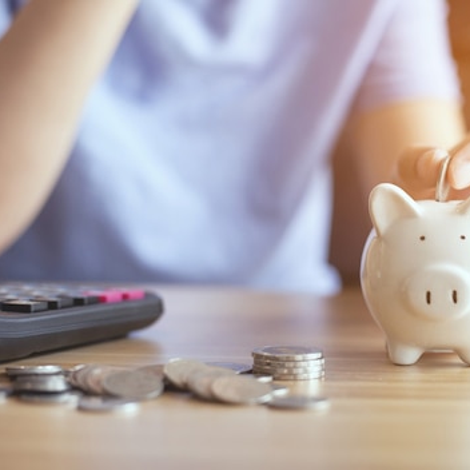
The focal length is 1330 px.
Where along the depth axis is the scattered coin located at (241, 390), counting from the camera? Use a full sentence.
The z-distance from the camera to the scattered coin located at (241, 390) is 43.5 cm.

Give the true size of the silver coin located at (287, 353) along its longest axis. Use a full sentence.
The estimate for the length of the silver coin located at (287, 353) is 2.6 cm.

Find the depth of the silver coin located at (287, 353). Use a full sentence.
The camera's distance to the silver coin located at (287, 353) comes out to 48.5 cm.

